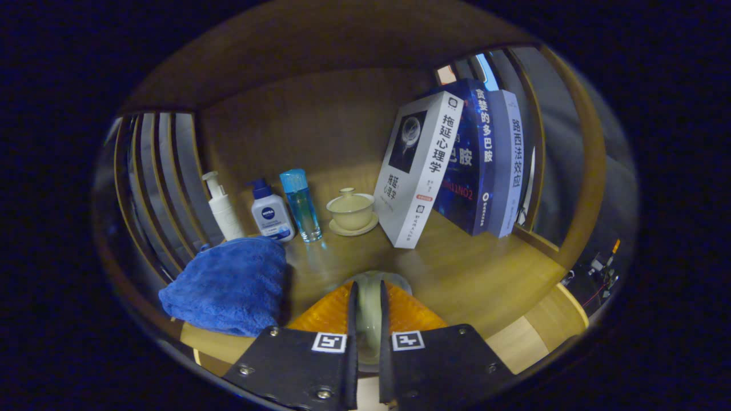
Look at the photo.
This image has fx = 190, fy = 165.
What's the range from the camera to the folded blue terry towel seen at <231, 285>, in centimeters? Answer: Approximately 14.0 cm.
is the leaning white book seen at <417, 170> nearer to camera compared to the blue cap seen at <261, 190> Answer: Yes.
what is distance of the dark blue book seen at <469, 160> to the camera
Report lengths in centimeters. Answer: It's about 22.6 cm away.
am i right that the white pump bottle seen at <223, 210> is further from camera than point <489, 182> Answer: Yes.
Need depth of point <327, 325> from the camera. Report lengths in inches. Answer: 3.0 in from the camera.
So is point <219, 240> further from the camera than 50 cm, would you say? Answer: No.
